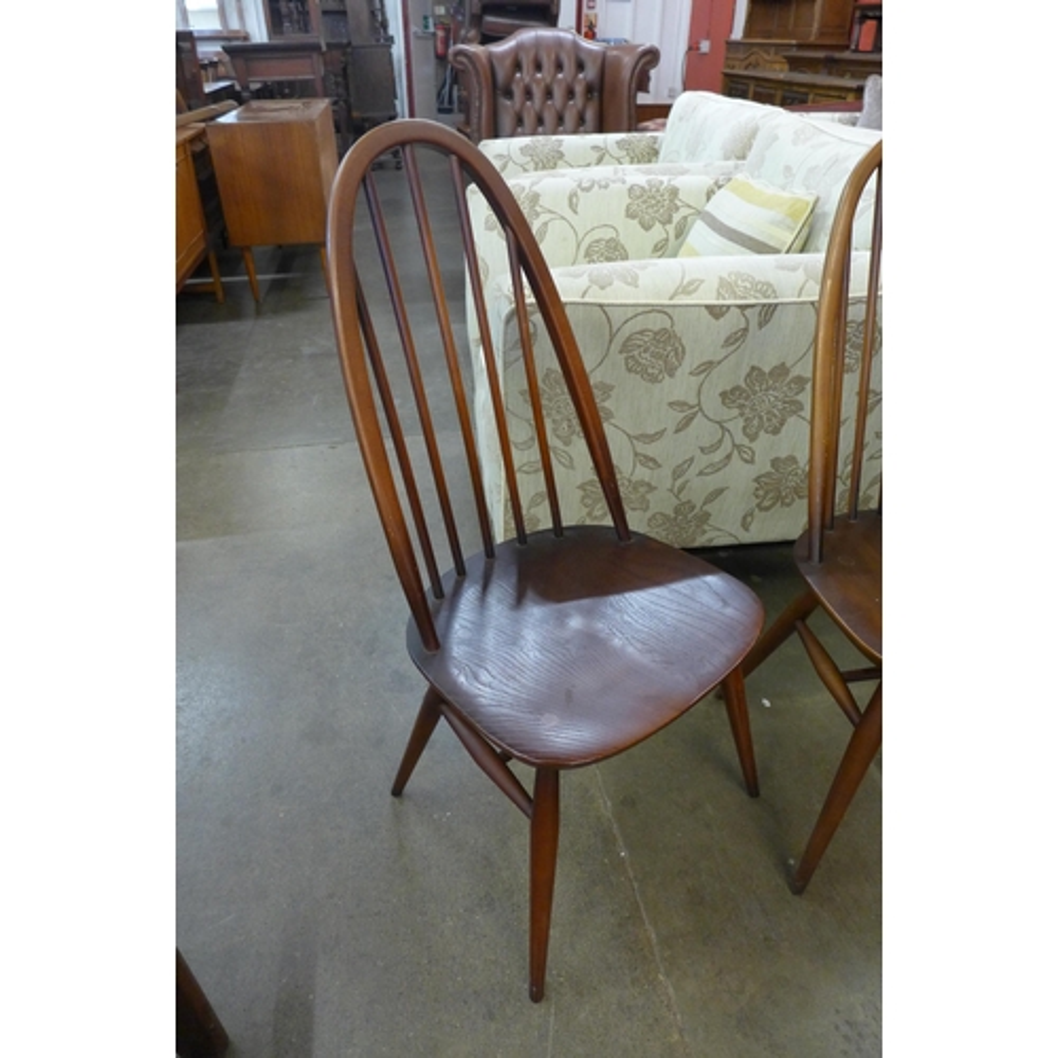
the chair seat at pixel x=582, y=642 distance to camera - 1.041 metres
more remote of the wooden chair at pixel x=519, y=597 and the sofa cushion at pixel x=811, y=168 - The sofa cushion
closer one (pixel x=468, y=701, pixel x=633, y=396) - Pixel x=468, y=701
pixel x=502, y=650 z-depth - 1.034 metres
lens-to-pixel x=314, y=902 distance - 1.203 metres
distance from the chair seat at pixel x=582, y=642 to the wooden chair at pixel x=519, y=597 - 0.115 metres
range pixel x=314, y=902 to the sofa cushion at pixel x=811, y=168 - 1.567 metres
